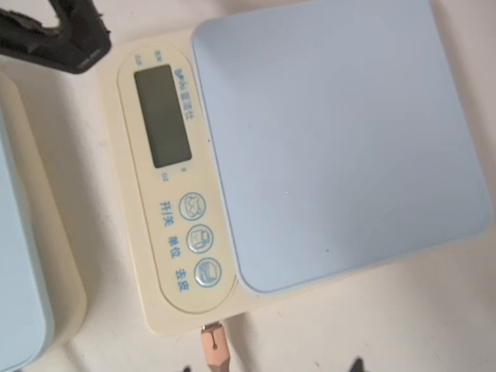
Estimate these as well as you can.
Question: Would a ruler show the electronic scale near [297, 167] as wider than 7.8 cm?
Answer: yes

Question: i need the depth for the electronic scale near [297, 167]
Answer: Roughly 20 cm from the viewpoint.

